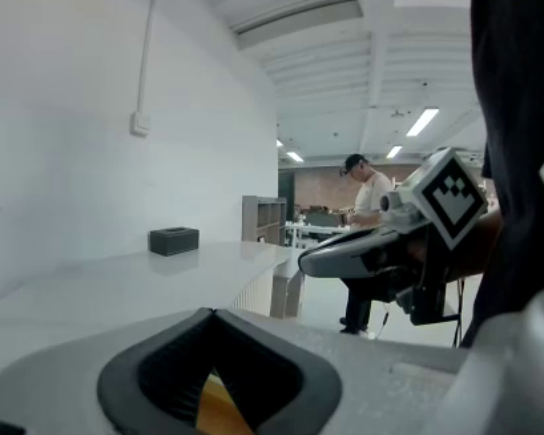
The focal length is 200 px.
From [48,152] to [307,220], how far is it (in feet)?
12.836

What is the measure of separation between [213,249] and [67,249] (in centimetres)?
76.3

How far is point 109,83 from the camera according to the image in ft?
2.038

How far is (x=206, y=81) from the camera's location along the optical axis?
129.0cm

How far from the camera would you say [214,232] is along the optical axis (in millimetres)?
1511

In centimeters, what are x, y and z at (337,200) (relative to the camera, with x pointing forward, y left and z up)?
(523.4, -166.2, 42.8)

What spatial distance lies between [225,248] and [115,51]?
49.68 inches

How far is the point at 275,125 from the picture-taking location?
271.9cm

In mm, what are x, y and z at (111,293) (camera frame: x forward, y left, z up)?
(453, 466, -241)

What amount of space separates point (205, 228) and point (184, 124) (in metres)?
0.742

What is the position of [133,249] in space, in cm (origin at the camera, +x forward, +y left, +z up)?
(84.5, 68.6, -17.2)

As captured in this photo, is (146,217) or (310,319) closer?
(146,217)

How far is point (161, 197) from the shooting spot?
3.282 feet

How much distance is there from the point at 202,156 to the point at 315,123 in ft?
10.711

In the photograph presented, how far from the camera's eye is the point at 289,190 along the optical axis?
314.4 centimetres

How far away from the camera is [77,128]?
1.735ft

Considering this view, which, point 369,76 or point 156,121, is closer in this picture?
point 156,121

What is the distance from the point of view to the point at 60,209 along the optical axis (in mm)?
503

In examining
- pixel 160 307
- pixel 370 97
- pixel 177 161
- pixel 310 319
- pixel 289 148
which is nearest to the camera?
pixel 160 307

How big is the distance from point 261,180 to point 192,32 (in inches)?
63.37

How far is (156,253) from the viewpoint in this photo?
89.6 centimetres

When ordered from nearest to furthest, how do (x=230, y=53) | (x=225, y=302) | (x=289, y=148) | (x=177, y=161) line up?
1. (x=225, y=302)
2. (x=177, y=161)
3. (x=230, y=53)
4. (x=289, y=148)

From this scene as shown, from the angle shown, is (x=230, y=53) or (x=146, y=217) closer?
(x=146, y=217)
